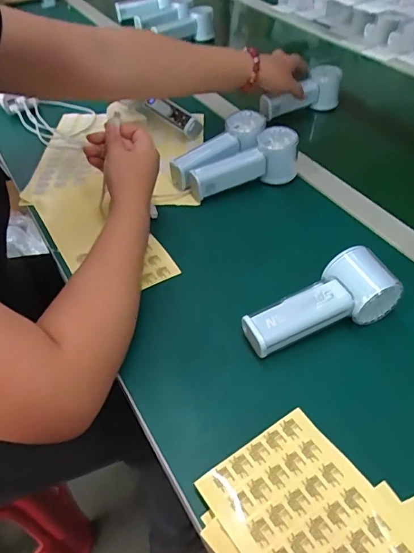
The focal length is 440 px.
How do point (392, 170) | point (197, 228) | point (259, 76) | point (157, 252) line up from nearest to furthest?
point (157, 252), point (197, 228), point (259, 76), point (392, 170)

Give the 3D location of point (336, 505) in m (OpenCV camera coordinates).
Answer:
(0.092, 0.162, 0.313)

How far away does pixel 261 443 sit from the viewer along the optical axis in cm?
34.8

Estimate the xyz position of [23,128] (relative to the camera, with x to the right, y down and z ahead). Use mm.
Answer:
(-303, -244, 727)

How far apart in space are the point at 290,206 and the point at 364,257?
0.632 ft

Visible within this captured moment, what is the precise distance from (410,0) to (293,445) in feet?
3.482

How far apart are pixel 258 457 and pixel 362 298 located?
0.576 feet

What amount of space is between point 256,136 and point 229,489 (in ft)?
1.462

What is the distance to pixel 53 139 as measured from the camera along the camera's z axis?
0.699 meters

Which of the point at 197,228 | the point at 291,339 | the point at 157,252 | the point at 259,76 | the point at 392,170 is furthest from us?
the point at 392,170

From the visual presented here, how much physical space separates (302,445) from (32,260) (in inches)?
23.11

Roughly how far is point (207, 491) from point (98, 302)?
17.4 cm

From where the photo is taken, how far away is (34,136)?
716mm

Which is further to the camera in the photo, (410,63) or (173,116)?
(410,63)

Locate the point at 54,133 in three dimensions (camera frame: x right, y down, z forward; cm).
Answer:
(-24.7, -23.1, 71.1)

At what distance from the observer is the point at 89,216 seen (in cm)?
58.2

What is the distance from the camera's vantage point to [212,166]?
570 mm

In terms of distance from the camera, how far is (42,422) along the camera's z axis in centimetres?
32.9

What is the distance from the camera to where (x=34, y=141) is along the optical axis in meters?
0.717

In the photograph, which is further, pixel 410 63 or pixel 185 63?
pixel 410 63

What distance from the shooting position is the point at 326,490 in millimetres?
320

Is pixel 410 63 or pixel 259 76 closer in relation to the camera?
pixel 259 76

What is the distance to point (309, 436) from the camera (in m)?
0.351
